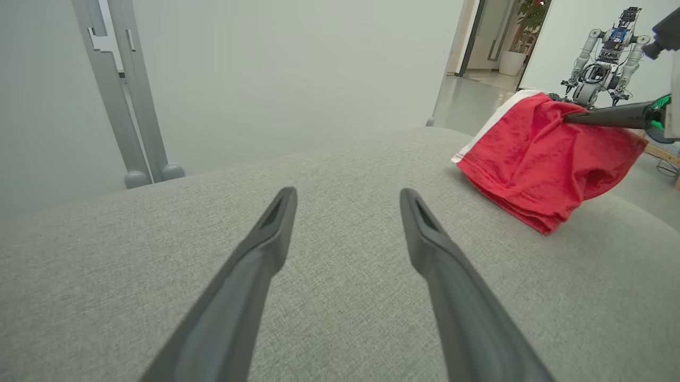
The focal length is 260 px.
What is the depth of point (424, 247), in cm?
8.0
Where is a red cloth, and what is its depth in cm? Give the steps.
Pixel: (542, 163)
Endpoints: (500, 118), (600, 194)
Size in pixels = sqrt((600 - 500)^2 + (194 - 118)^2) = 126 px
Actual size: about 13.7 cm
Depth = focal length * actual size / size in pixels = 260 * 13.7 / 126 = 28.3 cm
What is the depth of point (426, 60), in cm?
93.4
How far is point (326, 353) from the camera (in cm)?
14.9
